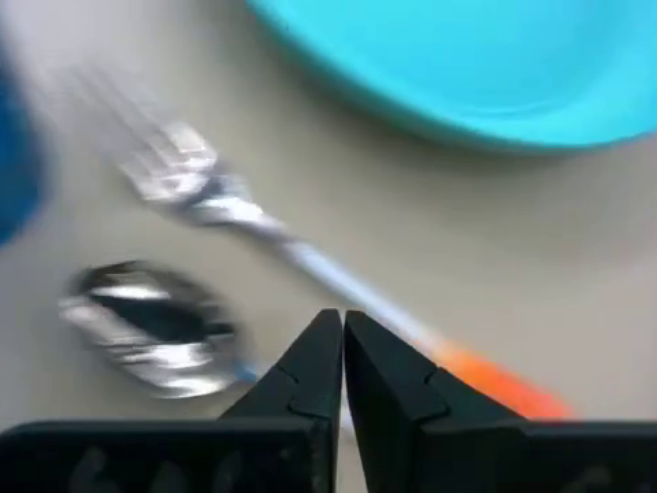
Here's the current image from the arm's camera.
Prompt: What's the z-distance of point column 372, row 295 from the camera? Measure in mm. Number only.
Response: 154

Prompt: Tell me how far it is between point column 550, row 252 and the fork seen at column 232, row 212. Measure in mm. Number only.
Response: 127

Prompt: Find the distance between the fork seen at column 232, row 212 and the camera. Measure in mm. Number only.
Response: 148

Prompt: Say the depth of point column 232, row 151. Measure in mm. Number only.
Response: 156

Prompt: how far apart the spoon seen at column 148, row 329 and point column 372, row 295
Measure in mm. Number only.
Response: 74

